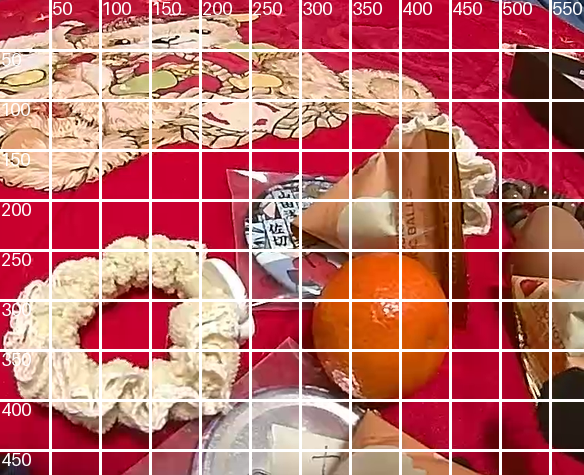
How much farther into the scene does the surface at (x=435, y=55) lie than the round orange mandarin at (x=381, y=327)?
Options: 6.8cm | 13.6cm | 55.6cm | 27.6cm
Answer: 27.6cm
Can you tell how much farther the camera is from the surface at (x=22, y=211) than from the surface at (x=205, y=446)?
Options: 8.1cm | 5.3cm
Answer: 5.3cm
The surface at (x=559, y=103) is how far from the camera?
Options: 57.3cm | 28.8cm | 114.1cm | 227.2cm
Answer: 28.8cm
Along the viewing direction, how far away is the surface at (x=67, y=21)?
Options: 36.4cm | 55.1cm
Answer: 36.4cm
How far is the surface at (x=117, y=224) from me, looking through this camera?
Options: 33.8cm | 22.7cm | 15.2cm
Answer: 15.2cm
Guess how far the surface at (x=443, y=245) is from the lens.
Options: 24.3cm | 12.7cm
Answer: 12.7cm
